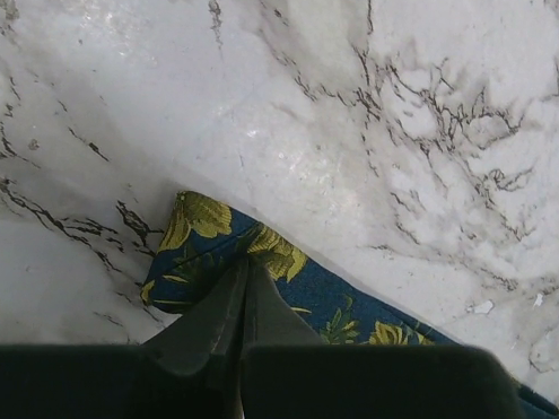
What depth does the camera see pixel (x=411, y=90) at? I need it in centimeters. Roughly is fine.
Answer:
17 centimeters
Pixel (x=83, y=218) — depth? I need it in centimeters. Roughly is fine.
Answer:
13 centimeters
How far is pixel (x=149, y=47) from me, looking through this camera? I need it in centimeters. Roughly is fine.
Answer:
13 centimeters
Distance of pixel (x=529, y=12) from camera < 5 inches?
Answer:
no
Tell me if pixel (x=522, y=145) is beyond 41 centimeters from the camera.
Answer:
no
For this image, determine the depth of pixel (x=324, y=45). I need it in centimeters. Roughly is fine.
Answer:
15 centimeters
